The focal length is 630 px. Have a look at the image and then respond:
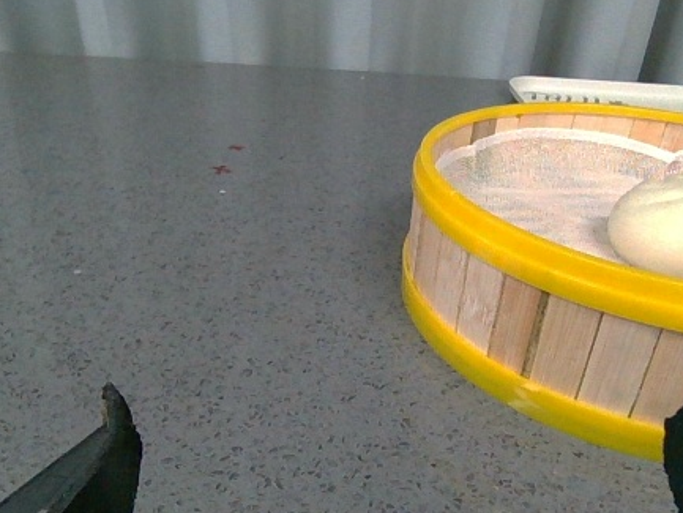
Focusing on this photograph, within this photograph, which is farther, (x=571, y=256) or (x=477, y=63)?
(x=477, y=63)

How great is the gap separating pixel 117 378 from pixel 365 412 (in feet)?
0.31

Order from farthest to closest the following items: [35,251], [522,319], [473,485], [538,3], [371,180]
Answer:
[538,3] → [371,180] → [35,251] → [522,319] → [473,485]

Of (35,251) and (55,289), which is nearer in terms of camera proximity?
(55,289)

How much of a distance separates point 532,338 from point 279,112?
0.41 metres

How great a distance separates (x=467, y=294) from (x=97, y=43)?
644 millimetres

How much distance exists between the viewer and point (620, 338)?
0.20 meters

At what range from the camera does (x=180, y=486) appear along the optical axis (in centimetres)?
19.0

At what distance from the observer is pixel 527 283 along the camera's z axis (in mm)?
212

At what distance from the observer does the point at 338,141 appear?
0.51 meters

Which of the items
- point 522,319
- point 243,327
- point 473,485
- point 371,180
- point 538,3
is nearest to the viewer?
point 473,485

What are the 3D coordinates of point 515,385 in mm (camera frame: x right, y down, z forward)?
(63, 47, 227)

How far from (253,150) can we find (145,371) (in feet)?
0.87

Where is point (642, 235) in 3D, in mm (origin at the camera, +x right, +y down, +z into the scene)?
(129, -9, 269)

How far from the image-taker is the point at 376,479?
0.646 ft

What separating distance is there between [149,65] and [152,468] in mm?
622

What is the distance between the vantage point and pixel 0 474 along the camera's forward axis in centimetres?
19.2

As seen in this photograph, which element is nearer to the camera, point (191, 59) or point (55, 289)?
point (55, 289)

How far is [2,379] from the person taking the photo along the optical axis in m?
0.23

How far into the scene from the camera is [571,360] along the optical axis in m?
0.21

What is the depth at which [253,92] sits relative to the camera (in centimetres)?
64.2

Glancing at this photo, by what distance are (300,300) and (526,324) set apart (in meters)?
0.11

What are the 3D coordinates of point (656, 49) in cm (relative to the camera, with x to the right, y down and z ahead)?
(36.4, -23.8, 74.1)
